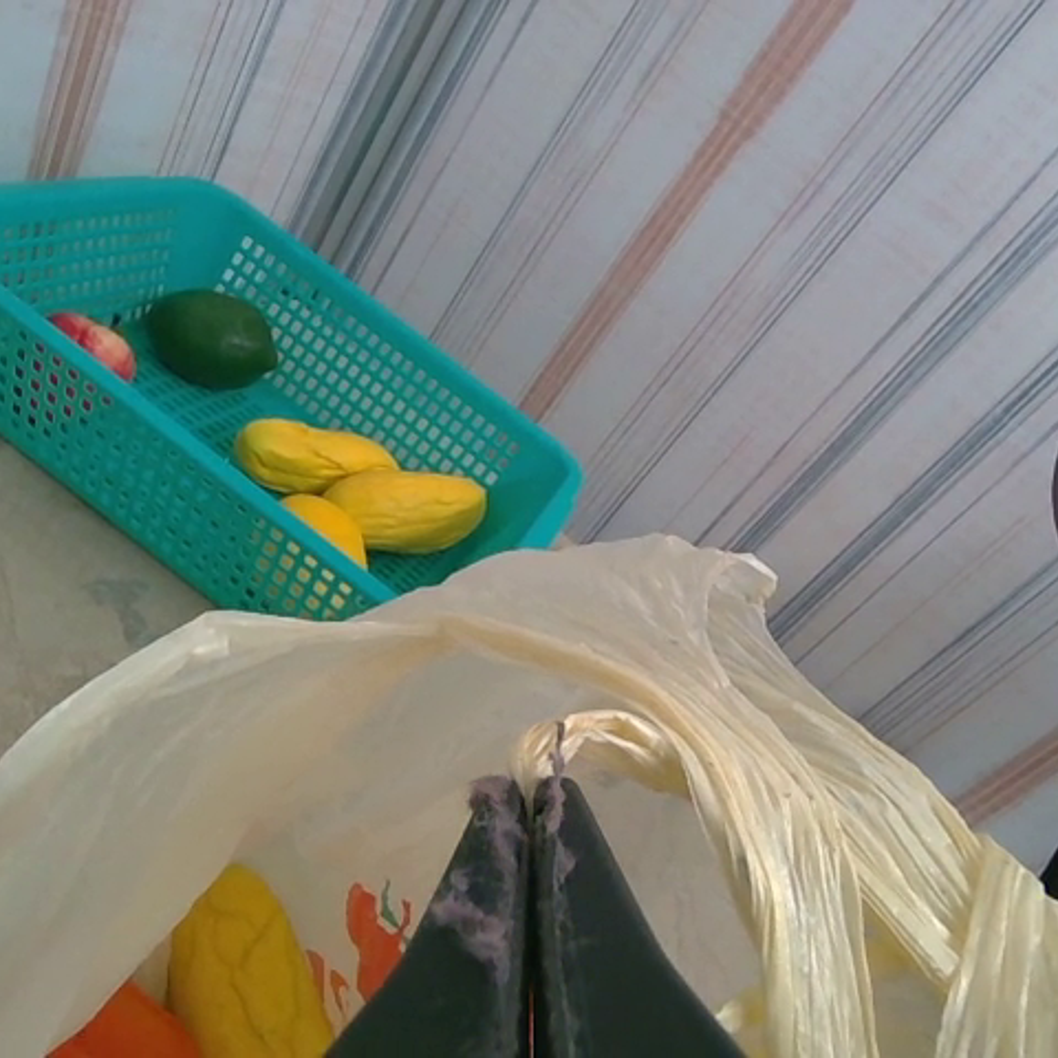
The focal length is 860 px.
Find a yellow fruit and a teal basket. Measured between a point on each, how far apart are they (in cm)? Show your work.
Yellow fruit: at (408, 512), depth ≈ 55.5 cm
Teal basket: at (23, 252), depth ≈ 48.7 cm
Gap in the image plane ≈ 25.9 cm
Depth gap = 55.5 - 48.7 = 6.8 cm
Straight-line distance = √(gap in the image plane² + depth gap²) = √(25.9² + 6.8²) = 26.8 cm
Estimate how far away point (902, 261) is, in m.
0.64
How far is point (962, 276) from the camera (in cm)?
62.9
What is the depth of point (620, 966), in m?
0.06
